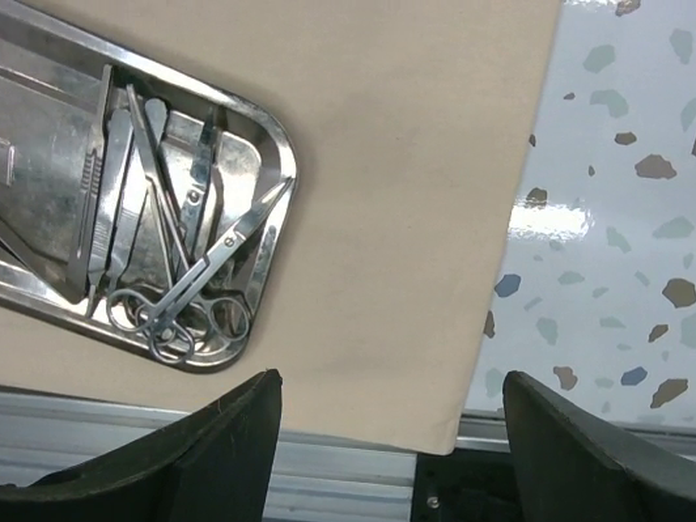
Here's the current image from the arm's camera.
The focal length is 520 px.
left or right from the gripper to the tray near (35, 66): left
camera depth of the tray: 0.248 metres
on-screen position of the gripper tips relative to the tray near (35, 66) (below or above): below
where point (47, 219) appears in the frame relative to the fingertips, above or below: above
